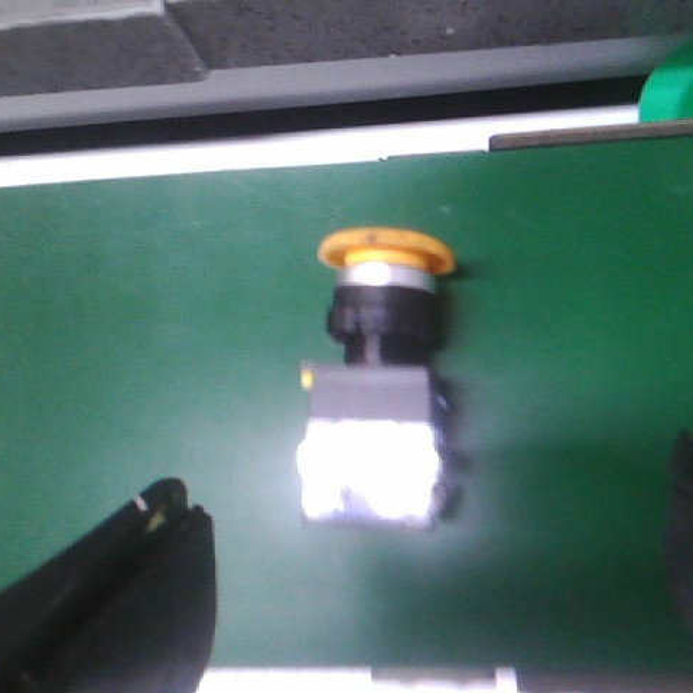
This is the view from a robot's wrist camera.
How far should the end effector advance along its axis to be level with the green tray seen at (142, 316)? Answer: 11cm
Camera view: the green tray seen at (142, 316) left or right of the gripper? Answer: Left
